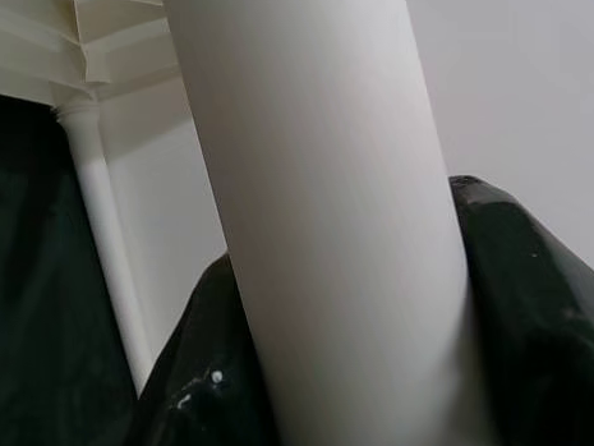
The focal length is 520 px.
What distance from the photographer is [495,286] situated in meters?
0.061

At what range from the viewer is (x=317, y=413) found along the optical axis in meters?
0.066

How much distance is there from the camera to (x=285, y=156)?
0.061m

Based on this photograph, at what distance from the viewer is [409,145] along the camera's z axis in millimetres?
64

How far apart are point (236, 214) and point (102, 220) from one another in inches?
20.04

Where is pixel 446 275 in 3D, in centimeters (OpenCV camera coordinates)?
(1.9, 0.6, 6.4)

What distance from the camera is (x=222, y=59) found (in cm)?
6.2

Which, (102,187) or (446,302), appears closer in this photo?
(446,302)

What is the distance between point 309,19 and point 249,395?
0.046 metres

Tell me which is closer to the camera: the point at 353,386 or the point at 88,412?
the point at 353,386

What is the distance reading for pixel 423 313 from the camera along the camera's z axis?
63 millimetres

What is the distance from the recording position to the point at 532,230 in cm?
6.4

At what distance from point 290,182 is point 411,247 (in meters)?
0.017

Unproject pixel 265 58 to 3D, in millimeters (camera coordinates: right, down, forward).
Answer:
(-4, -19, 60)

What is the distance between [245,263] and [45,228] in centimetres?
50.5

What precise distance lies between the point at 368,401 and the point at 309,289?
16mm

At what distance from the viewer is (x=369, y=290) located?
62 millimetres

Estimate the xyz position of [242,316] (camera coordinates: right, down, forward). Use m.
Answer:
(-0.007, 0.012, 0.068)

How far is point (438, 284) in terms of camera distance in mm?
63

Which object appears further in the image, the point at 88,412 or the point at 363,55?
the point at 88,412
